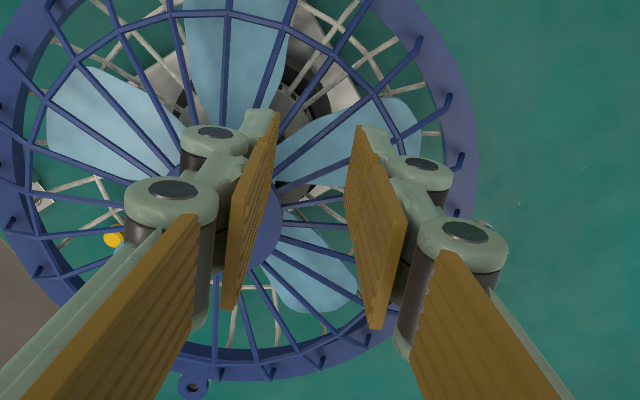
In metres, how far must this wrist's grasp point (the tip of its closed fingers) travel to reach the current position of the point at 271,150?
0.019

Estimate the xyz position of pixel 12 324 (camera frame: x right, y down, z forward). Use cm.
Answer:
(-81.0, 32.8, 144.8)

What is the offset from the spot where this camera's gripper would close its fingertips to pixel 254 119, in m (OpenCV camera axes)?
(-0.021, -0.020, -0.003)

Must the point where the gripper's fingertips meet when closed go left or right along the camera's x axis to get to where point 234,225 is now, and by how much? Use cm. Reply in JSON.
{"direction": "left", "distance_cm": 1.8}

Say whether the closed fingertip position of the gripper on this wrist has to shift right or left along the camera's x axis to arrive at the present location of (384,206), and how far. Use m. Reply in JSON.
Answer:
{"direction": "right", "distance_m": 0.020}

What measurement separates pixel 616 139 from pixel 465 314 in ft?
1.268

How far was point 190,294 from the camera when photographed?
121 millimetres

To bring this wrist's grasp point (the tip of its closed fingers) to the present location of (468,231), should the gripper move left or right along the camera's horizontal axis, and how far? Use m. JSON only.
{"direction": "right", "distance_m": 0.038}

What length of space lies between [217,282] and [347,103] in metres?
0.190

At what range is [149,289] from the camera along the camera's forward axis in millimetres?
93

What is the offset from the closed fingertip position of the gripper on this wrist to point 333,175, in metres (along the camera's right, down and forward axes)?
(0.010, -0.005, 0.108)

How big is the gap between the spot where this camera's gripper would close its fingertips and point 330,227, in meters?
0.062

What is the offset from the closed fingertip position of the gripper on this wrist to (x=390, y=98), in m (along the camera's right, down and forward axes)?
(0.039, -0.043, 0.079)

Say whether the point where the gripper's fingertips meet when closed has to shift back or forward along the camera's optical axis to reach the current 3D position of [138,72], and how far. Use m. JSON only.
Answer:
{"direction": "forward", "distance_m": 0.032}

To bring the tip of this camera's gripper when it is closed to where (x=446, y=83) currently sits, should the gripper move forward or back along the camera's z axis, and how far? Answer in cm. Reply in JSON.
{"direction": "forward", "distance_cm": 6.6}

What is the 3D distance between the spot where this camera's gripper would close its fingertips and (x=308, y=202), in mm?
53

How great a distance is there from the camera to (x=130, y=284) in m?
0.090

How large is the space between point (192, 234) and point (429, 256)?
5.3 centimetres

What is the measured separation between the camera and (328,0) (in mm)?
389

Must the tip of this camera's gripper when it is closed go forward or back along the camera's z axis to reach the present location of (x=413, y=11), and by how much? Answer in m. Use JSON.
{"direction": "forward", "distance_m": 0.053}
